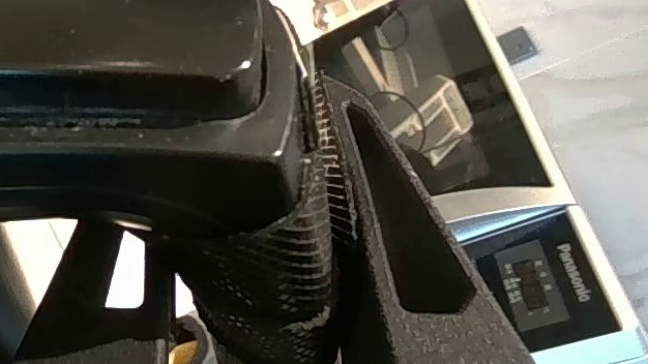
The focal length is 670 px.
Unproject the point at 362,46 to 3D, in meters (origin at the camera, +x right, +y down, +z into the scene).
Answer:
(0.040, -0.149, 0.740)

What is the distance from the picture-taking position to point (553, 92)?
3.596 ft

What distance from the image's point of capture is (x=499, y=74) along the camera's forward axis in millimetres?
579

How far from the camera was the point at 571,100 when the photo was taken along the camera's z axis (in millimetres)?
1070

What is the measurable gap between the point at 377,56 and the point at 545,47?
0.55m

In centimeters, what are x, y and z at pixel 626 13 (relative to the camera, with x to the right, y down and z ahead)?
(46.6, -26.7, 112.8)

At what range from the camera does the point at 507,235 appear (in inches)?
19.14

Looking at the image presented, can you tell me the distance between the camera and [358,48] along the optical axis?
2.436 ft

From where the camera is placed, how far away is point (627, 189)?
0.93 metres

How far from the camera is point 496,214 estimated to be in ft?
1.61

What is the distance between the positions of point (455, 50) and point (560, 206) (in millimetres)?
211

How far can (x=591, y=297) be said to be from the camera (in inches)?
16.93

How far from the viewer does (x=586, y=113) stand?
41.08 inches

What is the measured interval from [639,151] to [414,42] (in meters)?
0.43

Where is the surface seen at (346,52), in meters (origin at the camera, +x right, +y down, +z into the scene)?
(0.022, -0.146, 0.755)
